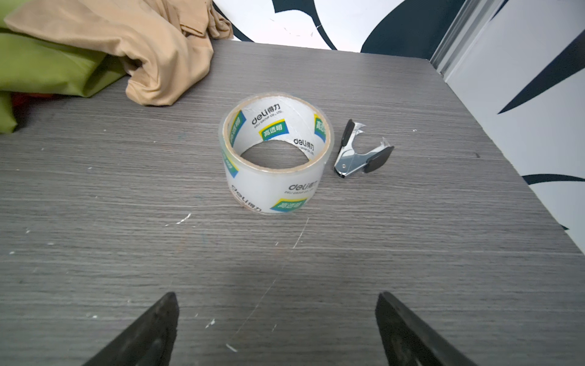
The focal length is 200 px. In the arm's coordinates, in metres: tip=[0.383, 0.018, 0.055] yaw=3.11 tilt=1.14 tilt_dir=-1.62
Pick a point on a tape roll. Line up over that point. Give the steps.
Tape roll: pixel (276, 151)
Spot straight below the gripper: (274, 316)
Error right in the image ≈ -0.001 m
Error up in the image ≈ 0.133 m
Image right, in the arm's axes = (cos(yaw), sin(yaw)) = (cos(3.11), sin(3.11)) = (-1.000, 0.032)
Image up, in the arm's axes = (-sin(yaw), cos(yaw)) = (-0.032, -1.000)
Move = error right * image right + error up * image up = -0.001 * (-1.000, 0.032) + 0.133 * (-0.032, -1.000) = (-0.003, -0.133) m
New position = tip + move = (0.383, 0.018) + (-0.003, -0.133) = (0.380, -0.115) m
Distance to move = sqrt((-0.003)^2 + (-0.133)^2) = 0.133 m
Lined up to begin with (within 0.02 m)? 0.133 >= 0.02, so no
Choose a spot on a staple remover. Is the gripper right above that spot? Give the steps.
Staple remover: pixel (346, 162)
Spot straight below the gripper: (274, 316)
Error right in the image ≈ 0.064 m
Error up in the image ≈ 0.114 m
Image right, in the arm's axes = (cos(yaw), sin(yaw)) = (cos(3.11), sin(3.11)) = (-1.000, 0.032)
Image up, in the arm's axes = (-sin(yaw), cos(yaw)) = (-0.032, -1.000)
Move = error right * image right + error up * image up = 0.064 * (-1.000, 0.032) + 0.114 * (-0.032, -1.000) = (-0.068, -0.112) m
New position = tip + move = (0.383, 0.018) + (-0.068, -0.112) = (0.315, -0.094) m
Distance to move = sqrt((-0.068)^2 + (-0.112)^2) = 0.131 m
Lined up (within 0.02 m)? 0.131 >= 0.02, so no
